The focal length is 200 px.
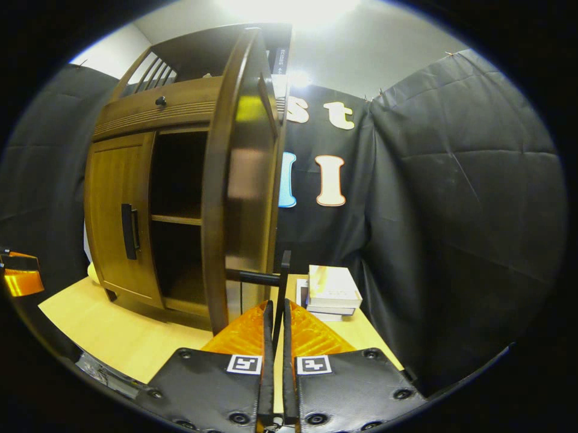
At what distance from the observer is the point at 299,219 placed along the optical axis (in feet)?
2.938

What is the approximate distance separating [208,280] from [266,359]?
0.067m

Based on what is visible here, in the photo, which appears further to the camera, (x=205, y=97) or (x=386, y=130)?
(x=386, y=130)

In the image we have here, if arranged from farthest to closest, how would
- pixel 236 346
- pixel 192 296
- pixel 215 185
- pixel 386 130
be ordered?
pixel 386 130, pixel 192 296, pixel 215 185, pixel 236 346

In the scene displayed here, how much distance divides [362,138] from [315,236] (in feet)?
2.140

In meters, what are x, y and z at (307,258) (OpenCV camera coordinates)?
(0.096, 0.235, 0.933)

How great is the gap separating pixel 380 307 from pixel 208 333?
0.710 metres

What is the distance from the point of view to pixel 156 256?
0.344 meters

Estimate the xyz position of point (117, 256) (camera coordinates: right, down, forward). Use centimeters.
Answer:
(-40.3, 10.5, 31.1)

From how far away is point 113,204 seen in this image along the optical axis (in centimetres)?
29.4

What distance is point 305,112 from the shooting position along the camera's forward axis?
2.966ft

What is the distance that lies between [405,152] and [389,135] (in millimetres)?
166

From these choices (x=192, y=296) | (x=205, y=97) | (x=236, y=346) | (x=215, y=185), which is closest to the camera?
(x=236, y=346)

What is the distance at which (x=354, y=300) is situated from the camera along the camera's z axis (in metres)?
0.442

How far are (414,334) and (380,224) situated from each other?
57.3 centimetres

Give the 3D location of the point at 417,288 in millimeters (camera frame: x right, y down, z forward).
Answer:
(491, 304, 561)

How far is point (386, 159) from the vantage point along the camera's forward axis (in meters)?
0.800

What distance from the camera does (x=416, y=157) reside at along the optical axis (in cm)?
61.0

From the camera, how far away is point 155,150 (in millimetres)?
299

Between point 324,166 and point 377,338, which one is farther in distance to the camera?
point 324,166

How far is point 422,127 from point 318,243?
30.63 inches

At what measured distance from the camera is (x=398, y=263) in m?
0.677

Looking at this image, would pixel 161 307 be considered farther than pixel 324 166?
No
